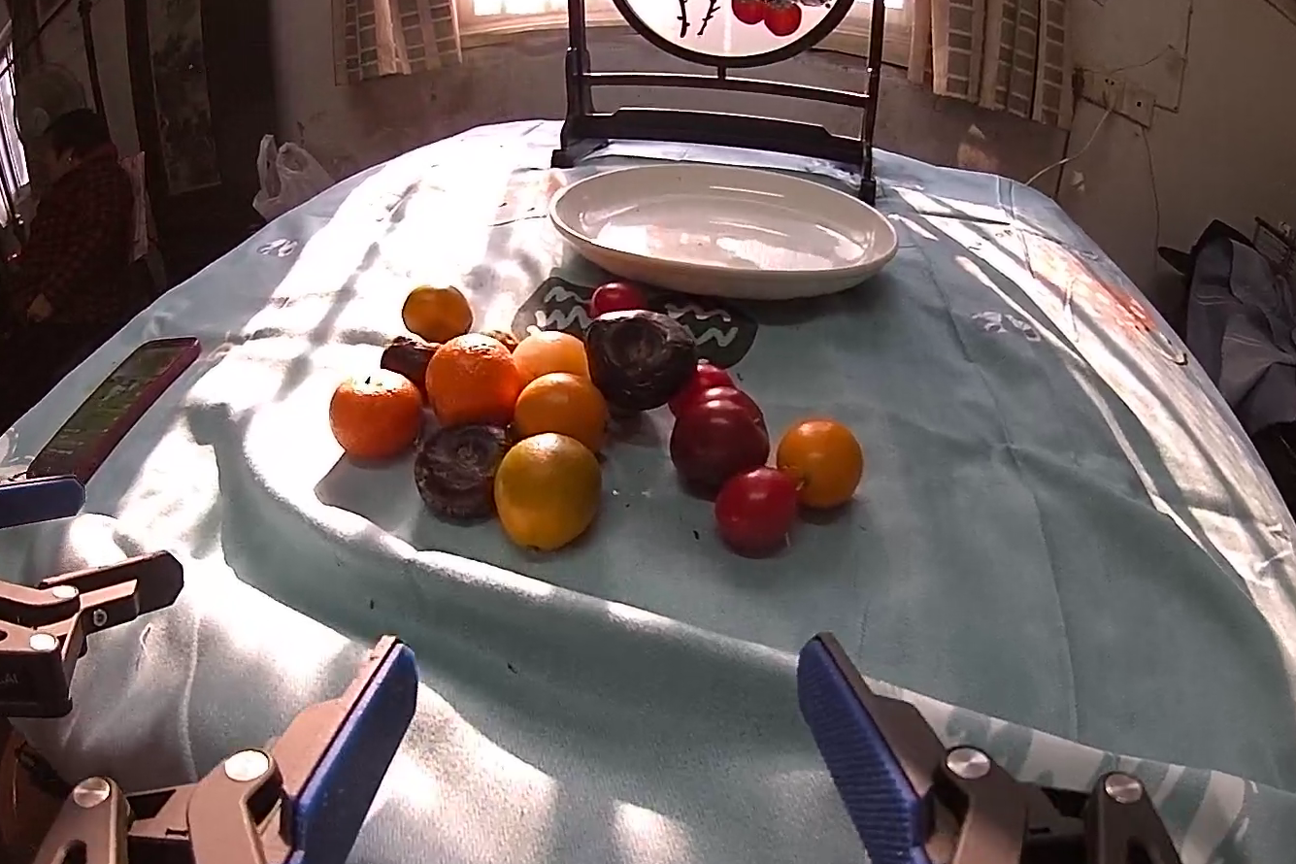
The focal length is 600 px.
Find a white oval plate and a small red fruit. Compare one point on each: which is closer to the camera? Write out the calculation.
White oval plate: pixel (738, 232), depth ≈ 43.5 cm
Small red fruit: pixel (753, 508), depth ≈ 20.8 cm
Compare the depths: 20.8 < 43.5
Closer to the camera: small red fruit
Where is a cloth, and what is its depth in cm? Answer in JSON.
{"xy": [608, 846], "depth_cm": 13.0}
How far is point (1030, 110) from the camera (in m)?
0.74
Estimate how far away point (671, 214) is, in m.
0.46
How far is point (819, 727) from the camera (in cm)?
10.1
